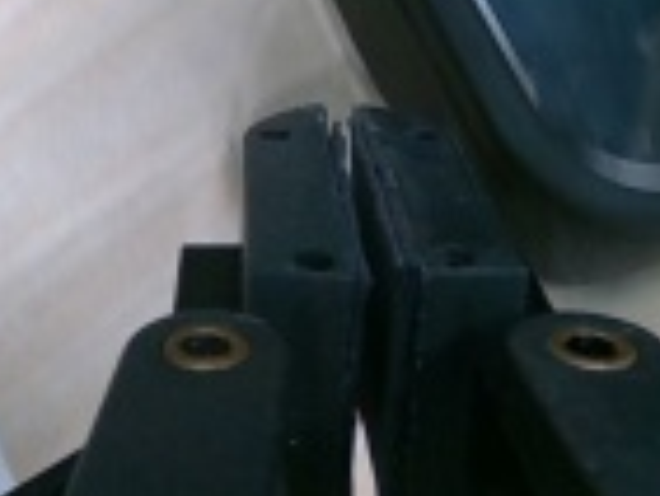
<question>Depth of point (x=95, y=119) from the viewer? Answer in a sentence.</question>
<answer>Point (x=95, y=119) lies at roughly 7.5 inches from the camera.</answer>
<question>i need the depth for point (x=11, y=362)
Answer in a sentence.</question>
<answer>Relative to the camera, point (x=11, y=362) sits at a depth of 6.7 inches.</answer>
<question>Pick the nearer of point (x=91, y=376) and point (x=180, y=446). Answer in a sentence.</question>
<answer>Between point (x=91, y=376) and point (x=180, y=446), the one closer to the camera is point (x=180, y=446).</answer>
<question>Judging from the image, how far is point (x=2, y=11) from point (x=91, y=376)? Answer in a sentence.</question>
<answer>Going straight from point (x=2, y=11) to point (x=91, y=376) covers 3.0 inches.</answer>
<question>How far from the camera would you say point (x=2, y=11) is? Answer in a sentence.</question>
<answer>The distance from the camera to point (x=2, y=11) is 7.7 inches.</answer>
<question>Where along the depth axis is point (x=606, y=301), counting from the camera? Answer in a sentence.</question>
<answer>The distance from the camera to point (x=606, y=301) is 7.9 inches.</answer>
<question>What's the z-distance of point (x=554, y=390) from the camera? Answer in a sentence.</question>
<answer>The z-distance from the camera to point (x=554, y=390) is 2.8 inches.</answer>
